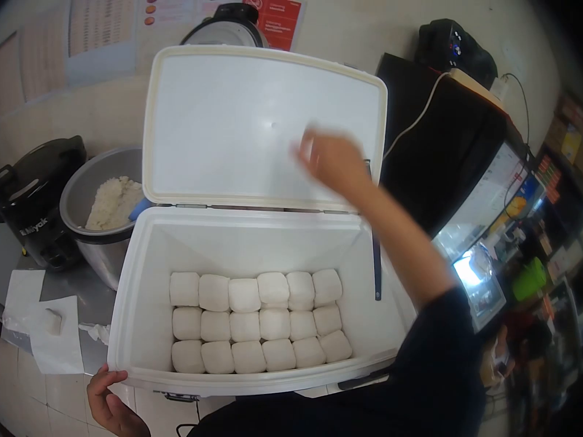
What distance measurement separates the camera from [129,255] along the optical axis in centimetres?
28.7

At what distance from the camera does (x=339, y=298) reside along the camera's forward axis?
0.549 metres

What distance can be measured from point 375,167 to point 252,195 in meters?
0.274

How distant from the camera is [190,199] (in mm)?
389

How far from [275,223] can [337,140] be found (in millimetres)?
229

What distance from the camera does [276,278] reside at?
0.512 metres

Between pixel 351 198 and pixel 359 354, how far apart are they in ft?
1.242

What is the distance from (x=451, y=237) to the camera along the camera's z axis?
0.891m

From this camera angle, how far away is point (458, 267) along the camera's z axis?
2108 millimetres

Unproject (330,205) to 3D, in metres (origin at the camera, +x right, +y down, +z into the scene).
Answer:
(0.081, -0.026, 0.460)

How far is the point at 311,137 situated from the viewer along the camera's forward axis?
0.297m

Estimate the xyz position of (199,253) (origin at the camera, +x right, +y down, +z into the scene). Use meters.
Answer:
(-0.196, 0.075, 0.446)

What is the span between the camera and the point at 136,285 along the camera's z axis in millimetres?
271

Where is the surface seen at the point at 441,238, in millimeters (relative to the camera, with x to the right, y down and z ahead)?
(747, 92, 928)

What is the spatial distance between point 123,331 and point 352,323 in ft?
1.538

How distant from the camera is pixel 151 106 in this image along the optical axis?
0.315 m

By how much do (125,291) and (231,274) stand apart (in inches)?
10.62
